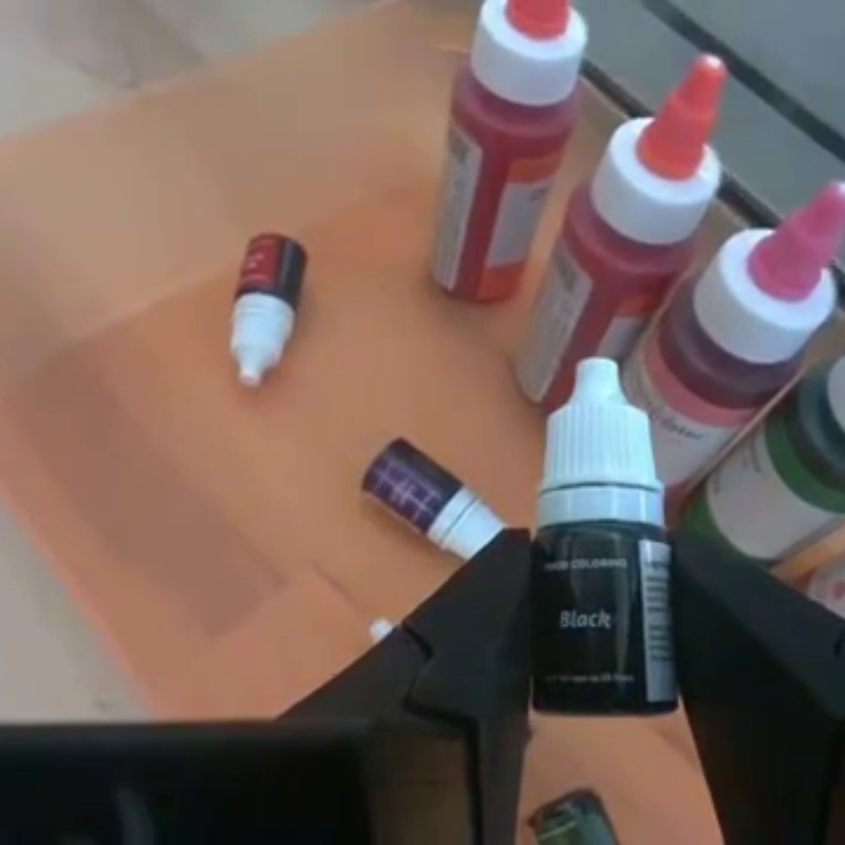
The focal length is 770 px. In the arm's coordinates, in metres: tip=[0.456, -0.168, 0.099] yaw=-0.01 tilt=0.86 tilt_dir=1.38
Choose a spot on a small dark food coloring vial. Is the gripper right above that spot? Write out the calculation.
Small dark food coloring vial: at (599, 564)
Where the gripper would land: (599, 556)
Gap right in the image ≈ -0.004 m
Gap up in the image ≈ -0.005 m
Image right, in the arm's axes = (cos(yaw), sin(yaw)) = (cos(-0.01), sin(-0.01)) = (1.000, -0.010)
Image up, in the arm's axes = (-sin(yaw), cos(yaw)) = (0.010, 1.000)
Move = gap right × image right + gap up × image up = -0.004 × (1.000, -0.010) + (-0.005) × (0.010, 1.000) = (-0.004, -0.005) m
New position = tip + move = (0.456, -0.168) + (-0.004, -0.005) = (0.452, -0.173) m
Length of the move = √((-0.004)² + (-0.005)²) = 0.006 m
Lined up (within 0.02 m)? 0.006 < 0.02, so yes
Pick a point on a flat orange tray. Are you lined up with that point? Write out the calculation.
Flat orange tray: at (57, 353)
Where the gripper would land: (599, 556)
Gap right in the image ≈ -0.130 m
Gap up in the image ≈ 0.090 m
Image right, in the arm's axes = (cos(yaw), sin(yaw)) = (cos(-0.01), sin(-0.01)) = (1.000, -0.010)
Image up, in the arm's axes = (-sin(yaw), cos(yaw)) = (0.010, 1.000)
Move = gap right × image right + gap up × image up = -0.130 × (1.000, -0.010) + 0.090 × (0.010, 1.000) = (-0.129, 0.091) m
New position = tip + move = (0.456, -0.168) + (-0.129, 0.091) = (0.327, -0.077) m
Length of the move = √((-0.129)² + 0.091²) = 0.158 m
Lined up (within 0.02 m)? 0.158 ≥ 0.02, so no
